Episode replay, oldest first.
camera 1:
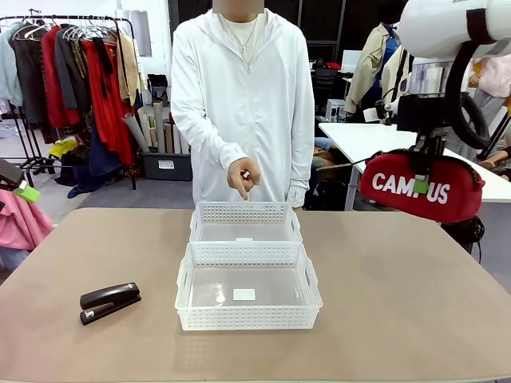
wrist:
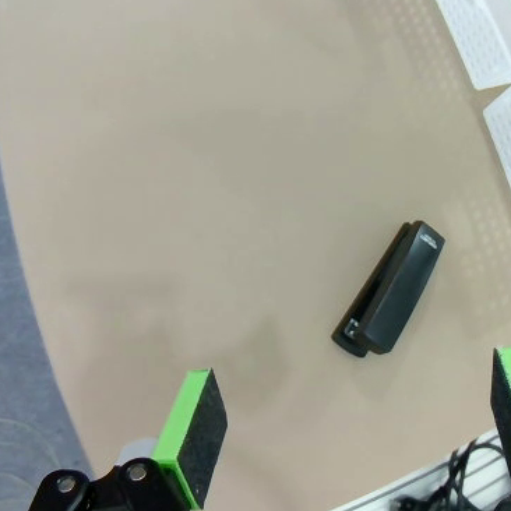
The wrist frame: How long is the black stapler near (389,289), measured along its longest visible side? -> Approx. 120 millimetres
